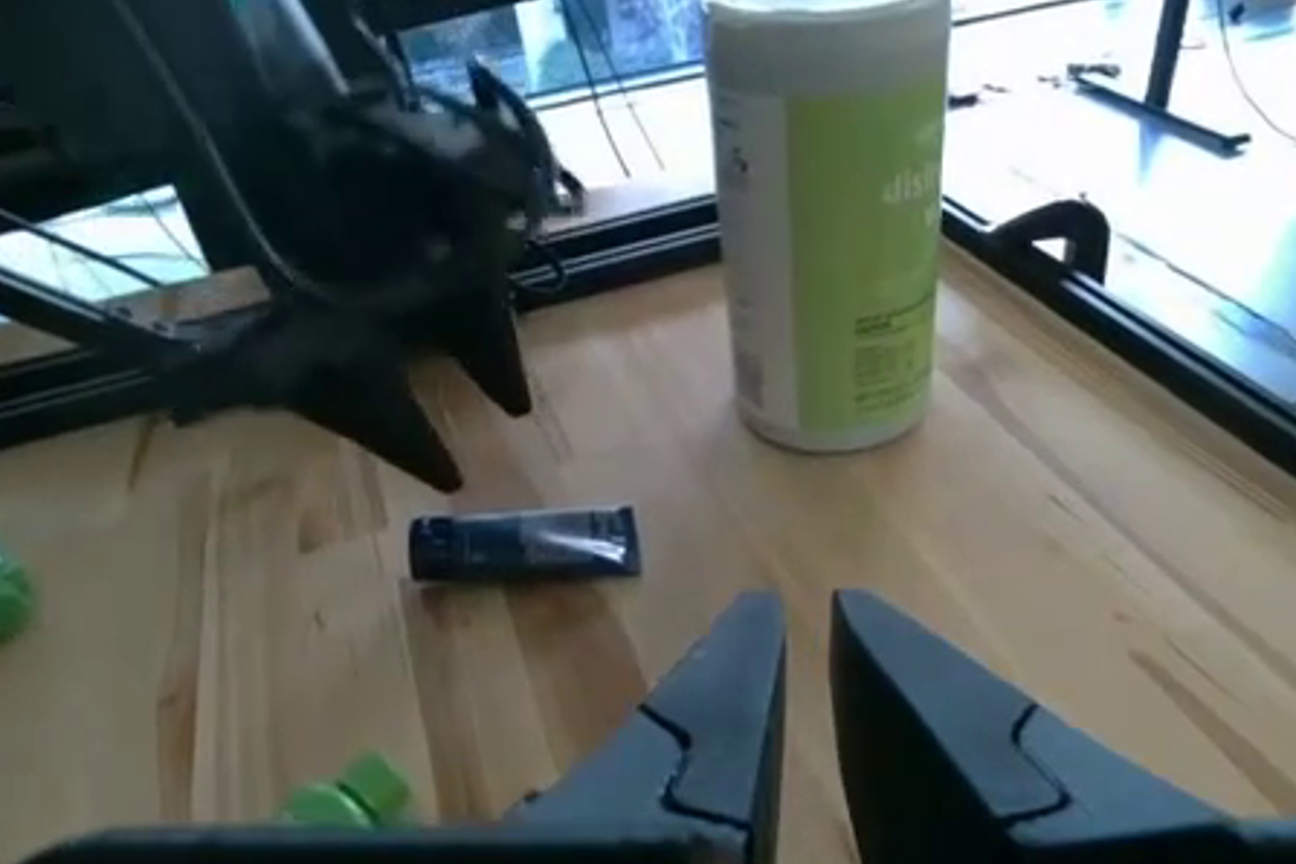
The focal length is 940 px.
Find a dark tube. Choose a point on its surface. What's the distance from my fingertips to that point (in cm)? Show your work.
Where the fingertips would meet: at (819, 618), depth ≈ 10.9 cm
Dark tube: at (572, 543), depth ≈ 42.3 cm
Ahead = object depth - fingertip depth = 42.3 - 10.9 = 31.4 cm
Right of the fingertips ≈ -8.1 cm
Down from the fingertips ≈ 2.0 cm
Straight-line distance = sqrt(ahead^2 + right^2 + down^2) = sqrt(31.4^2 + (-8.1)^2 + 2.0^2) = 32.5 cm
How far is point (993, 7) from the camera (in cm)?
368.3
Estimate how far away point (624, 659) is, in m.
0.39
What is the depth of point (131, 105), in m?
0.24
